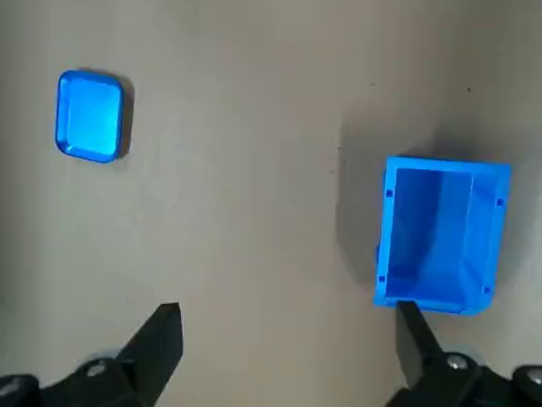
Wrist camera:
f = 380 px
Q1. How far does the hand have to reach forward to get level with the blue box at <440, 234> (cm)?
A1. 28.4 cm

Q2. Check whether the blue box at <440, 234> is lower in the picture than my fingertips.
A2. no

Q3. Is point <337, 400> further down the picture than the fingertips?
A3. yes

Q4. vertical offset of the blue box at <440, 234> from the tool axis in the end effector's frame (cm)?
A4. down: 5.2 cm

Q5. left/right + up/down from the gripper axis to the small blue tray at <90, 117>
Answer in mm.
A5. left: 274 mm, up: 84 mm

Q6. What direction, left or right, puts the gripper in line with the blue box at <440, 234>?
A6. right

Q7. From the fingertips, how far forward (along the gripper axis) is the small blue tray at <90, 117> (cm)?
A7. 33.6 cm

